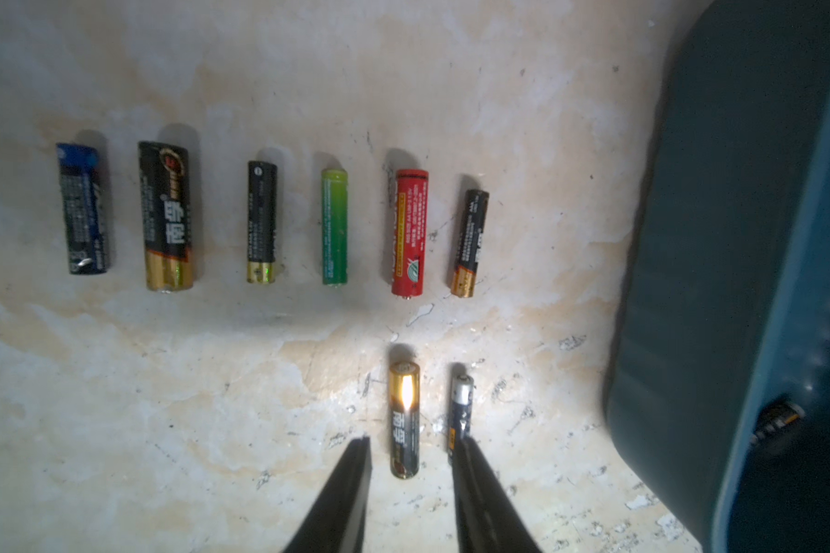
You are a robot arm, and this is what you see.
Want to know: the black-and-gold battery at pixel column 263, row 171 or the slim battery at pixel column 78, row 157, nearer the gripper tips? The black-and-gold battery.
How far is the fingertip position from the small black-and-copper battery at pixel column 475, row 198? I need it in mm. 90 millimeters.
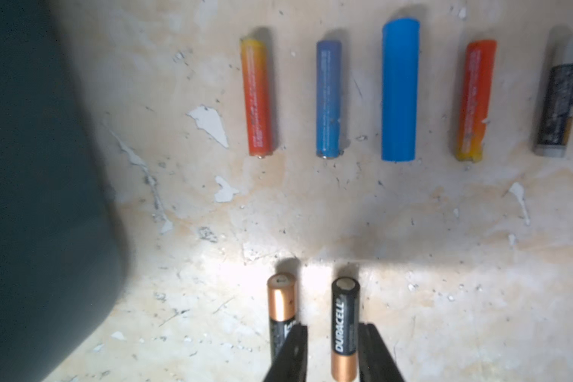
Want to know: the black-and-copper battery at pixel column 345, row 286 or the thicker blue battery at pixel column 400, row 32, nearer the gripper tips? The black-and-copper battery.
How far is the fingertip position from the orange battery at pixel column 481, row 49? I need it in mm. 118 millimeters.
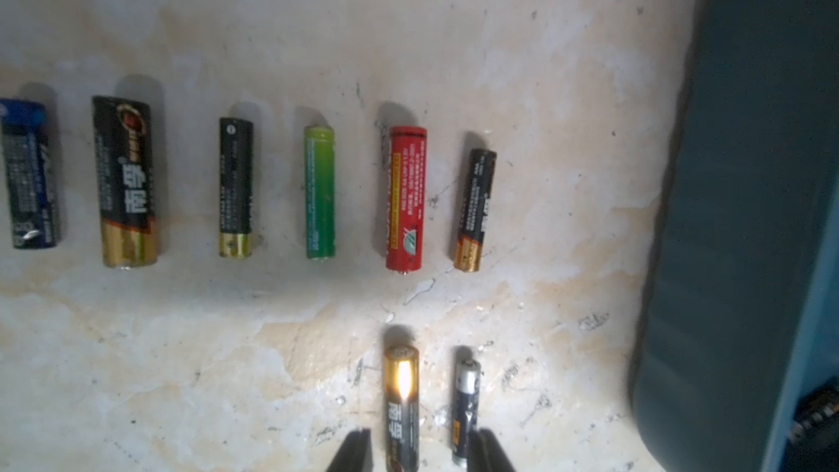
Want to know: the black-and-gold battery at pixel column 400, row 355 or the slim battery at pixel column 319, row 138, nearer the gripper tips? The black-and-gold battery.
How far is the fingertip position from the dark battery at pixel column 24, row 115? I need it in mm. 147 millimeters.
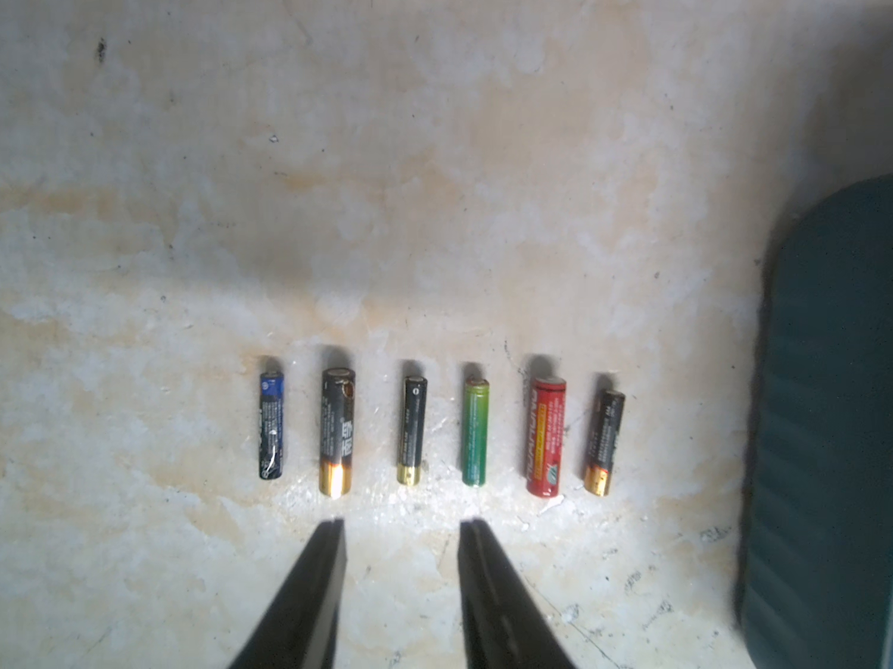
How far is the fingertip position from the dark battery at pixel column 269, row 380? I need it in mm. 92 millimeters.
